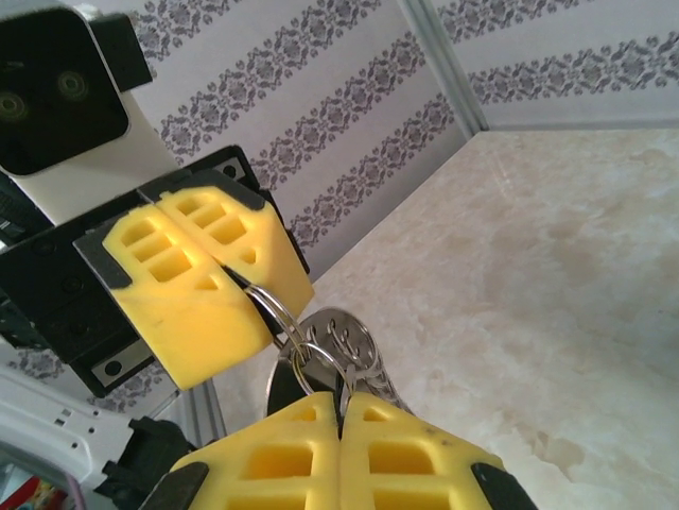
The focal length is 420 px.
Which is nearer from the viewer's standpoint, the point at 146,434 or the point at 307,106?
the point at 146,434

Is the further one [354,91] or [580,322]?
[354,91]

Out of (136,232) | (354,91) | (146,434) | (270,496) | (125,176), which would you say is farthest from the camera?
(354,91)

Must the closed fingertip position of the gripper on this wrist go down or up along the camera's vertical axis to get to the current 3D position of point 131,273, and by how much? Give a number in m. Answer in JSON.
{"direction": "up", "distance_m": 0.032}

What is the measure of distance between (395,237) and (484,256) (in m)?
0.200

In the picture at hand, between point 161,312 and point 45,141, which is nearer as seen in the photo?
point 161,312

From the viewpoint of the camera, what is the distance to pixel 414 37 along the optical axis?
0.791 m

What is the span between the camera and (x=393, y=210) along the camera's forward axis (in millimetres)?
821

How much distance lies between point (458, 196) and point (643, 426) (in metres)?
0.462

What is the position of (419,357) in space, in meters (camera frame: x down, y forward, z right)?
(0.116, 0.496, 0.095)

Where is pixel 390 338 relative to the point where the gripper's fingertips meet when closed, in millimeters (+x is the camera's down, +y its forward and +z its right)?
(68, 456, 67)

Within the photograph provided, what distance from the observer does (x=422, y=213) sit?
74.0 cm

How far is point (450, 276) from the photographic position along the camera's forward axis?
57.0 centimetres

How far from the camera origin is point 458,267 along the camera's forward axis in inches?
22.62

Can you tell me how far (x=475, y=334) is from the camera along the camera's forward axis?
18.63 inches

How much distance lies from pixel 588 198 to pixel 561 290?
0.513ft

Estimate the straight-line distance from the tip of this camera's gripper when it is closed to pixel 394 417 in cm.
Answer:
1.8

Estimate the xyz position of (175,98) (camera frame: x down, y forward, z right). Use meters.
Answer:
(-0.256, 0.661, -0.262)

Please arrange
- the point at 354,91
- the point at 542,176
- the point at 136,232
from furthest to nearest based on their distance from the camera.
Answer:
the point at 354,91 > the point at 542,176 > the point at 136,232

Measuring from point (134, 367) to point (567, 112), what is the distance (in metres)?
0.754

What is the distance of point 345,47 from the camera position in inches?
29.36

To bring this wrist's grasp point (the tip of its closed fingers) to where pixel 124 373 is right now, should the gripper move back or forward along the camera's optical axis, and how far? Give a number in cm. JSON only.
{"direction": "forward", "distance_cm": 7.2}

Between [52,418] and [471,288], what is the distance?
480 mm

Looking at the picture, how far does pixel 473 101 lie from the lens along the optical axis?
0.846 m

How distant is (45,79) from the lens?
0.127 meters

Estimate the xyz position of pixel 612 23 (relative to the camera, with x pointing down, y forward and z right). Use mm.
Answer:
(-307, 539, 356)

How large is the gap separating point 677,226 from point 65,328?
0.524 m
